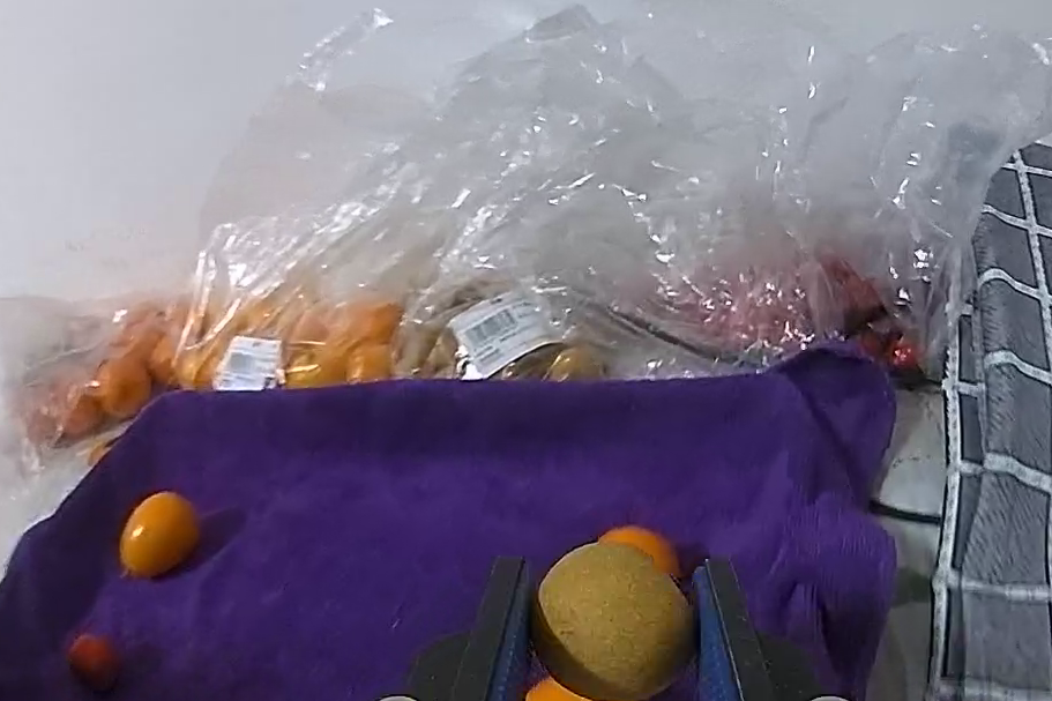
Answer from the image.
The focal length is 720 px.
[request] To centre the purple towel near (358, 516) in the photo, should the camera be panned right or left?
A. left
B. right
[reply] A. left
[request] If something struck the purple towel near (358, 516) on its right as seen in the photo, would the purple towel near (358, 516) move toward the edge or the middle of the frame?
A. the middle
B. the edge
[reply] B. the edge
